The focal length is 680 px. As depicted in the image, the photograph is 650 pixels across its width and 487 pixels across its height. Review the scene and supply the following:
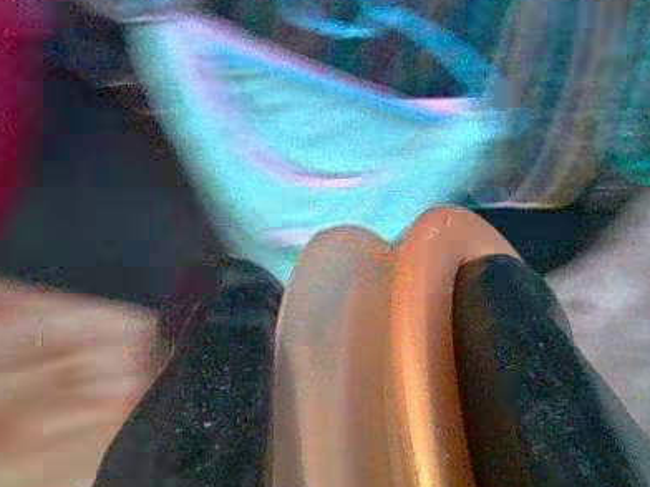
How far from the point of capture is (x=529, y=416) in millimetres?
60

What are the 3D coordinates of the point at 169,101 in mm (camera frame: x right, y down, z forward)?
(-119, -109, 513)

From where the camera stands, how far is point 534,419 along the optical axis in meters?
0.060

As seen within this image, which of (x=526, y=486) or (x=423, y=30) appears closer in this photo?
(x=526, y=486)

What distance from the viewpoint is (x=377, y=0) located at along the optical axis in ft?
1.558

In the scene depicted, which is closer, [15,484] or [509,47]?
[15,484]

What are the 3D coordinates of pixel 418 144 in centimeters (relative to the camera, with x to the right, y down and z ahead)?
(7.1, -7.5, 51.0)

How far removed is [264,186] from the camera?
1.704ft

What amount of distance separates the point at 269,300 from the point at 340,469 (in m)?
0.025

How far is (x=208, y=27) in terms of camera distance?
488 mm

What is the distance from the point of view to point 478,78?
19.43 inches

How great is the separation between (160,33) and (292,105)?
111mm

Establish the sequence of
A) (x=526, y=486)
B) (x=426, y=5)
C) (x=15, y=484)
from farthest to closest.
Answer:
(x=426, y=5) → (x=15, y=484) → (x=526, y=486)

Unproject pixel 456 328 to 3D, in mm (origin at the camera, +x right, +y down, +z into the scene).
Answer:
(16, 10, 79)

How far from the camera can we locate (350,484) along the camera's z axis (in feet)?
0.213

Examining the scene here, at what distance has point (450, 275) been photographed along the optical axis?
0.091 m

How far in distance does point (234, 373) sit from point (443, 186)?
1.523 feet

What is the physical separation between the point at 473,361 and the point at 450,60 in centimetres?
44.7

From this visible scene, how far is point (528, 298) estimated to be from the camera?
0.251ft

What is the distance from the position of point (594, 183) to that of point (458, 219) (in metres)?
0.485

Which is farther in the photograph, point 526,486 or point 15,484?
point 15,484

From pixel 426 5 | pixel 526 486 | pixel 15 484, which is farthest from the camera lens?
pixel 426 5

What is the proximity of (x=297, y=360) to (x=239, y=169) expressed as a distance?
449mm
